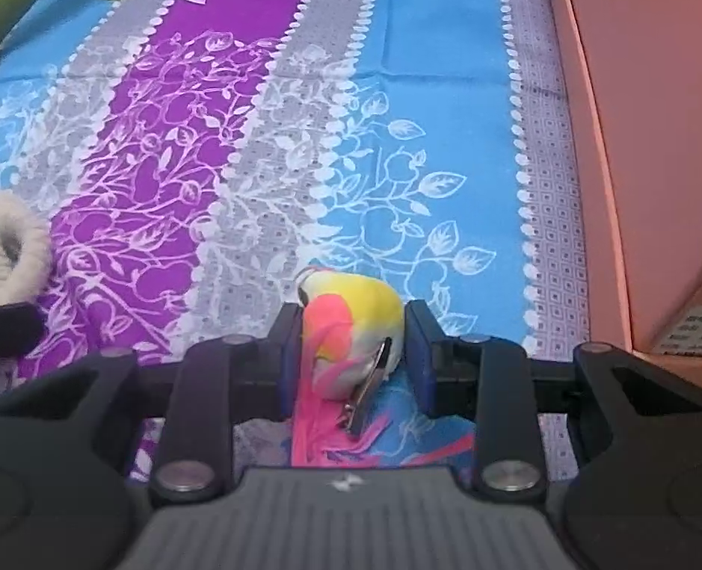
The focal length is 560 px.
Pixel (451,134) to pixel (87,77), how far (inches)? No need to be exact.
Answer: They're about 7 inches apart.
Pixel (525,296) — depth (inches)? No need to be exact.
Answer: It's about 7 inches away.
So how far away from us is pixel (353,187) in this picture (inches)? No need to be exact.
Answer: That's 8 inches.
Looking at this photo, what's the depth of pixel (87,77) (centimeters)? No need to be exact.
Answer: 25 centimeters from the camera.
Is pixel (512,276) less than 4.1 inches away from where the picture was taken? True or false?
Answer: False
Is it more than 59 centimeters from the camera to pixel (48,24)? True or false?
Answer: False
